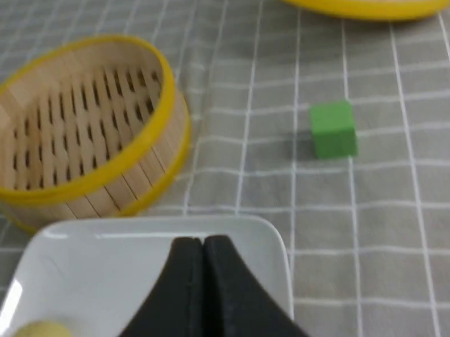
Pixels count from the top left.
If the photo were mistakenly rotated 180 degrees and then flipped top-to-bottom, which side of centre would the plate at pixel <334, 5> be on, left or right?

left

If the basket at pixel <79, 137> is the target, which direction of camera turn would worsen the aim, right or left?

right

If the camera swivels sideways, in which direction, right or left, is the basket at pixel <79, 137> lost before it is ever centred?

right

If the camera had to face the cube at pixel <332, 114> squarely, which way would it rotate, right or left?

right

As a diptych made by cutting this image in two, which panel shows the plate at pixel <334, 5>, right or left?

right

